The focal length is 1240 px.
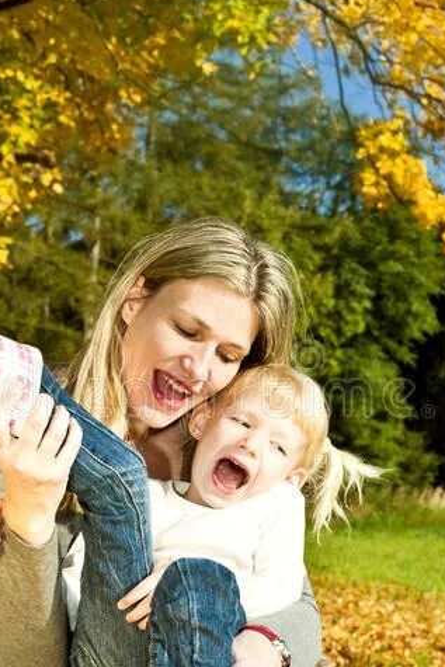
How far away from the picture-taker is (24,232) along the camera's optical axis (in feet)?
62.9

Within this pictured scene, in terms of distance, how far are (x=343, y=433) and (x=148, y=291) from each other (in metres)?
17.8

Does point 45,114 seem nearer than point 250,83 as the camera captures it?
Yes

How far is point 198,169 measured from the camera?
24755 mm

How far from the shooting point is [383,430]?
2057 cm

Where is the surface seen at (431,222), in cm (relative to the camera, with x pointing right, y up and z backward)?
(179, 95, -1068)

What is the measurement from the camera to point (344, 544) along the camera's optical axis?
589 inches

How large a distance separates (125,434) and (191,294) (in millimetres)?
306

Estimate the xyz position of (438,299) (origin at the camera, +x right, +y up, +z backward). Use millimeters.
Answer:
(4617, 716, -26603)

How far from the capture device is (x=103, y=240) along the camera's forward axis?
2023cm

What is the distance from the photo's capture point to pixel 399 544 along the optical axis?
15.7m

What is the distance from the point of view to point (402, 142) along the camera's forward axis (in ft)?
34.6

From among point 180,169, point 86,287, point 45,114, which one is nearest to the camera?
point 45,114

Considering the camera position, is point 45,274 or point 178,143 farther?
point 178,143

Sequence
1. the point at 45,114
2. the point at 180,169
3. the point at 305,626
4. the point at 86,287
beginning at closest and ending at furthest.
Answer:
the point at 305,626, the point at 45,114, the point at 86,287, the point at 180,169

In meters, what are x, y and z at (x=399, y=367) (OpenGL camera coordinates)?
(3.30, -0.63, -23.19)

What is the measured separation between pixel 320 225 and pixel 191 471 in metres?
19.0

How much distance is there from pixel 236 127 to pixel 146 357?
2412 cm

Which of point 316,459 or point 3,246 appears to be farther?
point 3,246

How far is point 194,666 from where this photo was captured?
5.53 feet

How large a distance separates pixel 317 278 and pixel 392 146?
9328 mm

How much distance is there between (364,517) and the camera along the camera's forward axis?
1816 centimetres

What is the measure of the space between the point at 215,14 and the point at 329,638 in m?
4.43
